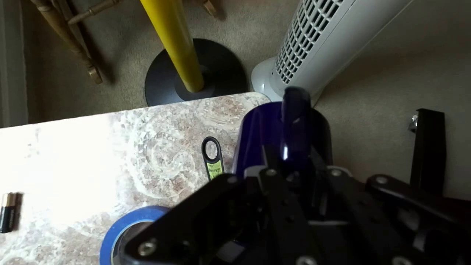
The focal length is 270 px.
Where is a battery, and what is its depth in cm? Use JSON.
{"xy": [8, 213], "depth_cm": 33.8}
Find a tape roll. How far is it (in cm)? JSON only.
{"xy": [110, 235], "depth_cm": 32.3}
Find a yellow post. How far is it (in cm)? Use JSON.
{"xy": [176, 48], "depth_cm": 56.2}
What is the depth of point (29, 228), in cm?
34.7
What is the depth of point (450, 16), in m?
1.017
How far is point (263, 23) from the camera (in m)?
0.991
